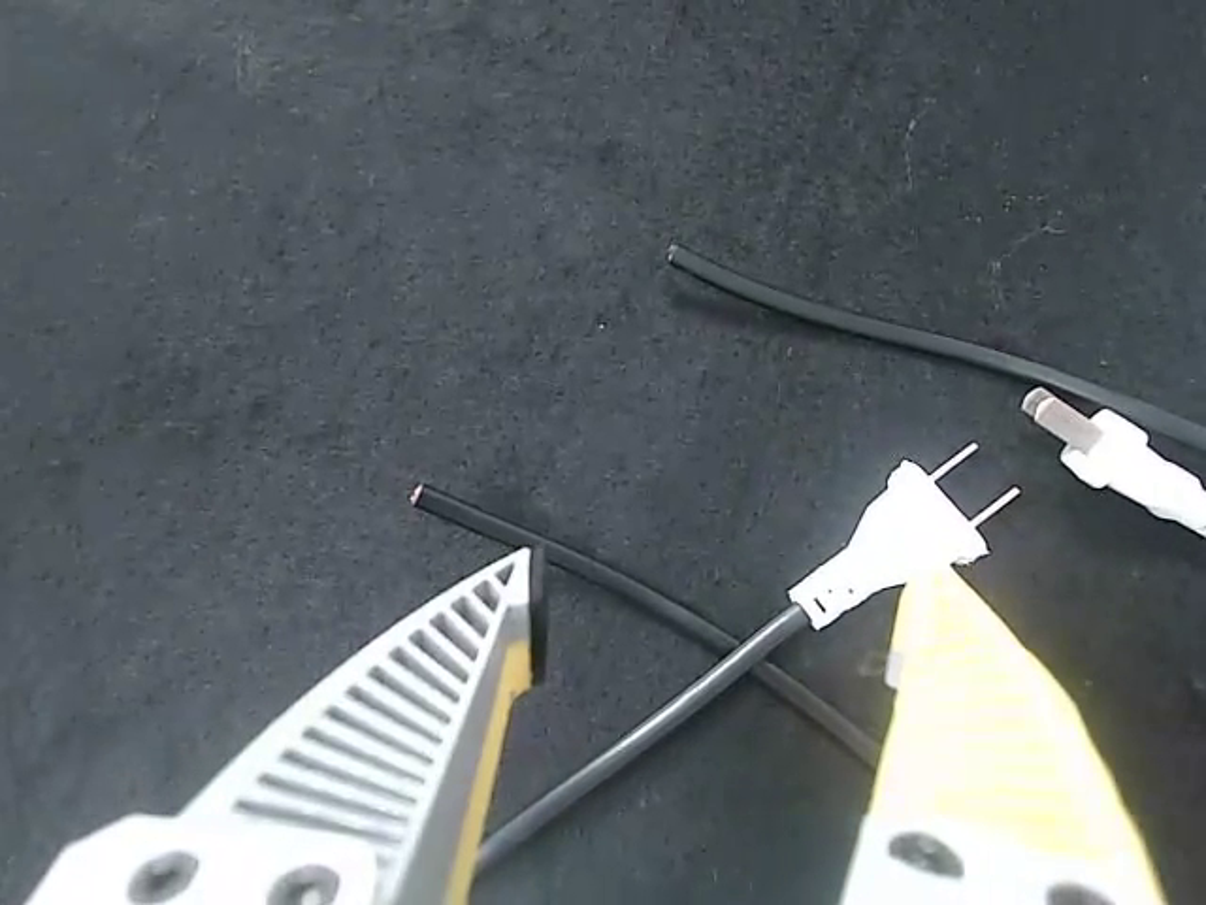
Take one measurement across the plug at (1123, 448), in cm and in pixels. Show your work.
True size ~ 1.5 cm
Edge pixels: (1103, 488), (1135, 425)
Apparent size = sqrt((1135 - 1103)**2 + (488 - 425)**2) = 71 px
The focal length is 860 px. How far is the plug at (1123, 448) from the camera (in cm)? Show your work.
Depth = focal length * true size / apparent size = 860 * 1.5 / 71 = 18.2 cm
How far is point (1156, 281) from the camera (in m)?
0.201
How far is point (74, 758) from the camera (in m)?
0.183
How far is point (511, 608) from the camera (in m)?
0.115
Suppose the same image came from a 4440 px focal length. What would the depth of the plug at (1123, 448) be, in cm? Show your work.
Depth = focal length * true size / apparent size = 4440 * 1.5 / 71 = 93.8 cm
